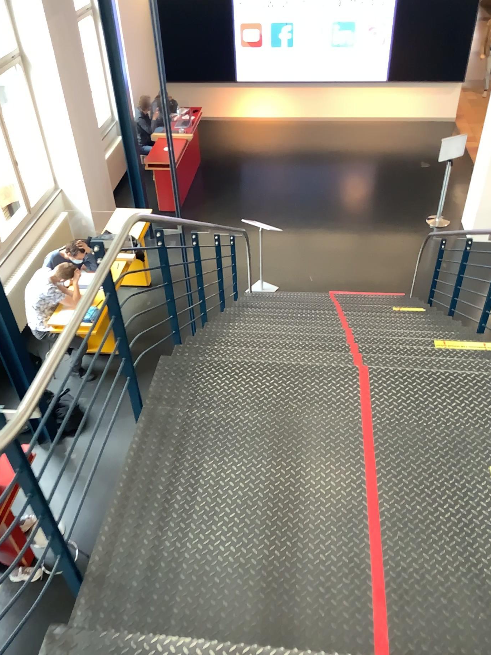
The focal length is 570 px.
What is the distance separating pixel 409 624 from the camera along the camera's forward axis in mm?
2058

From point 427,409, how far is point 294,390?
68cm

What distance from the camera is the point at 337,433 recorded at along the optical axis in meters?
2.74

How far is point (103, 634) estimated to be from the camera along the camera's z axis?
1.94 m

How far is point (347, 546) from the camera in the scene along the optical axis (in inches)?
90.3

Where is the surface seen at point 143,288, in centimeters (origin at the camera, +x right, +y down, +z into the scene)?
(-53, -20, 297)

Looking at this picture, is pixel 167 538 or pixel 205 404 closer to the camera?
pixel 167 538

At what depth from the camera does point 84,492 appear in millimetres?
2423

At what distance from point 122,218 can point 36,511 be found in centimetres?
124

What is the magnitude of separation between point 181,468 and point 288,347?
1120mm

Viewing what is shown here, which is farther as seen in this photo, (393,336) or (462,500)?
(393,336)

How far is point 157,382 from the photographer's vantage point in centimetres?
312

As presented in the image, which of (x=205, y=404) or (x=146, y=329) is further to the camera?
(x=146, y=329)

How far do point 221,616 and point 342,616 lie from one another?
0.44 m

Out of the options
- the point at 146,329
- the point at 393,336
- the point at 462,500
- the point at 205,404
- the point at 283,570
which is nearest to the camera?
the point at 283,570

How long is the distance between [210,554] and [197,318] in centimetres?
232

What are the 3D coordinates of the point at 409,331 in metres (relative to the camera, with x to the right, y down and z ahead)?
(1.21, 0.03, 4.21)

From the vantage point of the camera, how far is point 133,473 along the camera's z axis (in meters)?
2.59

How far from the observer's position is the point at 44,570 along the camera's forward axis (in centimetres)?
203

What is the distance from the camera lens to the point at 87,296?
6.72ft

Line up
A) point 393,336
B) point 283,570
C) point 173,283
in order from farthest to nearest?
point 393,336 → point 173,283 → point 283,570

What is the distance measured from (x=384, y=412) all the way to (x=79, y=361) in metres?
1.50

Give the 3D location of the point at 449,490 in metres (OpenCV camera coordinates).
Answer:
(0.88, 0.70, 2.47)
